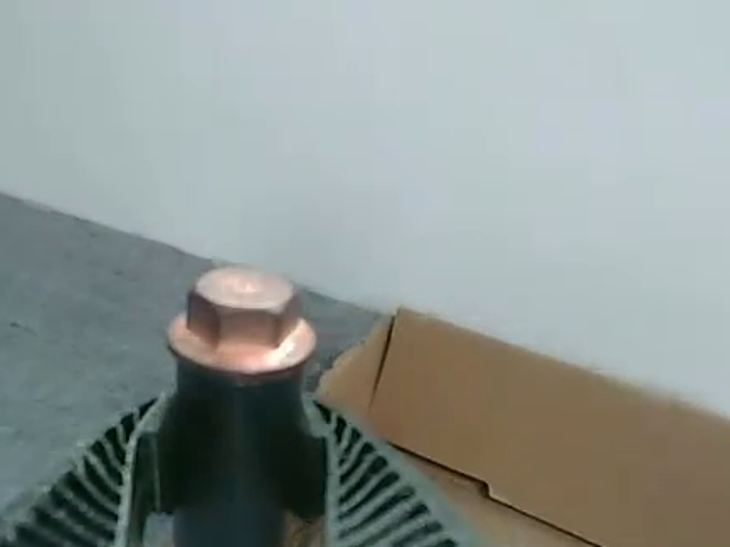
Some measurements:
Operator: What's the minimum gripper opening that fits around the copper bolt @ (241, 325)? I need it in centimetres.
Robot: 1.9 centimetres
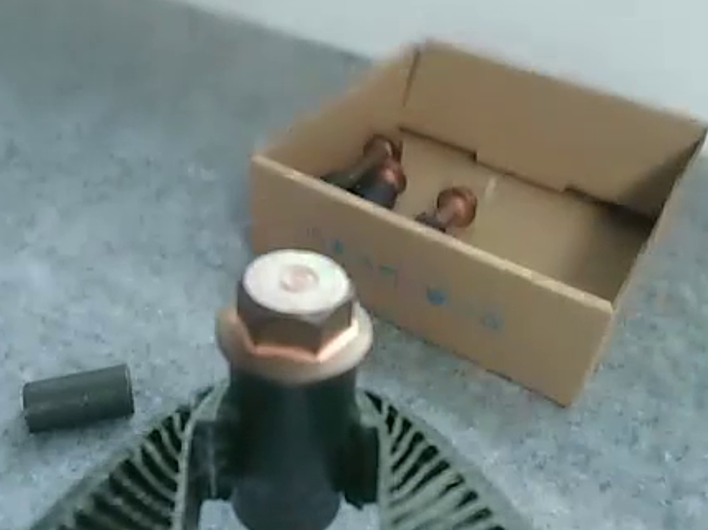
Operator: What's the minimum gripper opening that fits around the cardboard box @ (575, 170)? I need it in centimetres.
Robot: 16.3 centimetres
